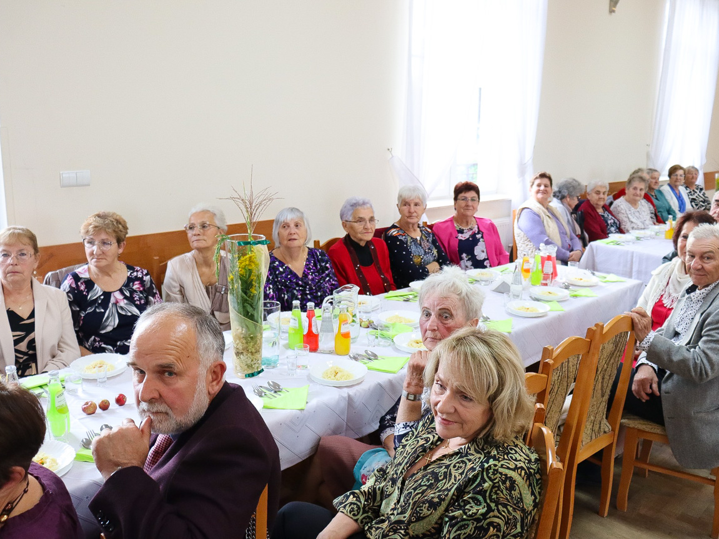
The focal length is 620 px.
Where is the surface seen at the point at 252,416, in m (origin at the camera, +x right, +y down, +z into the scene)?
(-0.26, 0.36, 1.50)

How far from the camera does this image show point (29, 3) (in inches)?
126

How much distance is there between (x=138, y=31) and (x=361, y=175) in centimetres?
200

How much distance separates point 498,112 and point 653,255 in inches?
87.3

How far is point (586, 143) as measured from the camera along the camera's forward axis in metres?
7.45

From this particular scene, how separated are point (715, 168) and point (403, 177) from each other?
790cm

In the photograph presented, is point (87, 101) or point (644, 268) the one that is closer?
point (87, 101)

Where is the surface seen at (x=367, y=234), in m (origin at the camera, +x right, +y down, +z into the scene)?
(0.05, -0.23, 4.09)

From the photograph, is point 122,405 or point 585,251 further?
point 585,251

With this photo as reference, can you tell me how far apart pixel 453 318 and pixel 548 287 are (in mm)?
1504

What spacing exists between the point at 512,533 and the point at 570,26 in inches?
257

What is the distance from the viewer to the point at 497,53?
234 inches

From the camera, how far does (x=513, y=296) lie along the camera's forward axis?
3468 millimetres

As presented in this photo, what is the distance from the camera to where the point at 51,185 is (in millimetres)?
3415

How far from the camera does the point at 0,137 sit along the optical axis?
10.5 feet

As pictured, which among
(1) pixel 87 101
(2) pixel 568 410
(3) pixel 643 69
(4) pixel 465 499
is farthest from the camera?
(3) pixel 643 69

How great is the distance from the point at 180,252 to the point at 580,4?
535cm

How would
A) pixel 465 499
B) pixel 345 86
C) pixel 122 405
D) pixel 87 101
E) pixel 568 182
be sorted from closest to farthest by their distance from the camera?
pixel 465 499 → pixel 122 405 → pixel 87 101 → pixel 345 86 → pixel 568 182

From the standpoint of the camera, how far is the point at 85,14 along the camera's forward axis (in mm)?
3380

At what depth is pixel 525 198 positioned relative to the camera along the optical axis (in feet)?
20.9

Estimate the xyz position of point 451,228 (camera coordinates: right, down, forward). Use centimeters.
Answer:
(73, -32, 485)

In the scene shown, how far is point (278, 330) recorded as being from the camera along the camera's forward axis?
2.58 m

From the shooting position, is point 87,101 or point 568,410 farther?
point 87,101
